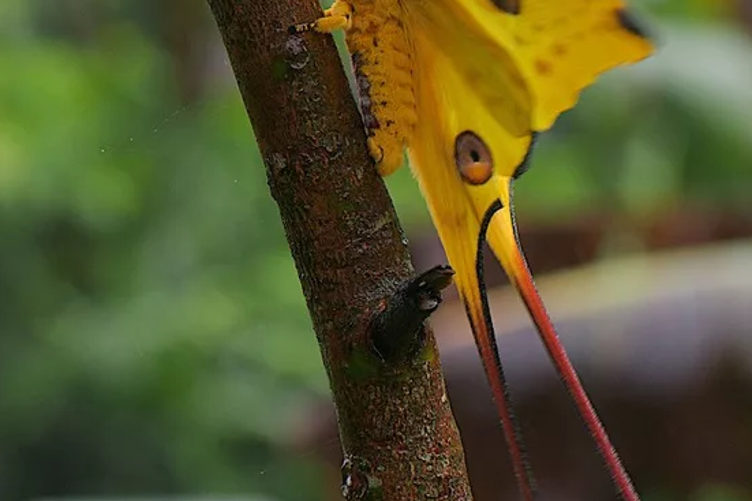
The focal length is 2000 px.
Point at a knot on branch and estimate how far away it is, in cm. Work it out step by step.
Position in the image: (407, 314)
Opposite edges: (377, 356), (444, 265)
Apparent size = sqrt((444 - 377)^2 + (356 - 265)^2) = 113 px
True size ≈ 2.5 cm
Distance from the camera = focal length * true size / apparent size = 2000 * 2.5 / 113 = 44.2 cm
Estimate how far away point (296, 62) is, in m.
0.451
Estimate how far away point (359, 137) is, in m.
0.461
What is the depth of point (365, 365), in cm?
45.6
